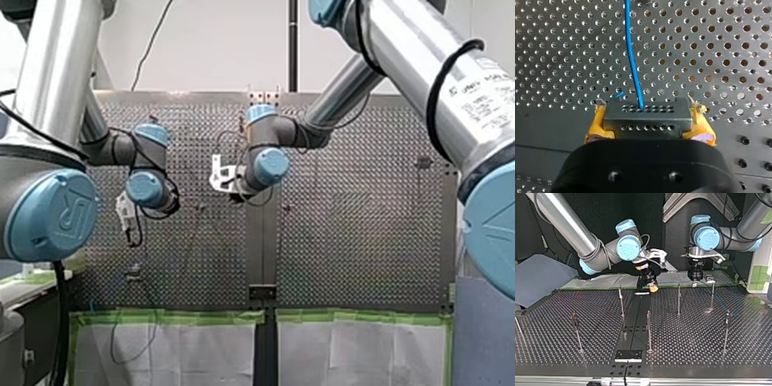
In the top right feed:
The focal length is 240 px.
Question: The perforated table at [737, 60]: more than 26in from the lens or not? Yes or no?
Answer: no

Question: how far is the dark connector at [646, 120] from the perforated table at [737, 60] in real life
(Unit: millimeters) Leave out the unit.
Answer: 213

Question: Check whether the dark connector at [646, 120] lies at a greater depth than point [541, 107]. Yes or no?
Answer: no

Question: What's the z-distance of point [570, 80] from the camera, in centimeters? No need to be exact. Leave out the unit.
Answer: 36

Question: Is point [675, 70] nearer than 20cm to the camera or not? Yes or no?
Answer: no

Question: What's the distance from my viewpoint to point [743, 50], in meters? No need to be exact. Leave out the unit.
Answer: 0.29

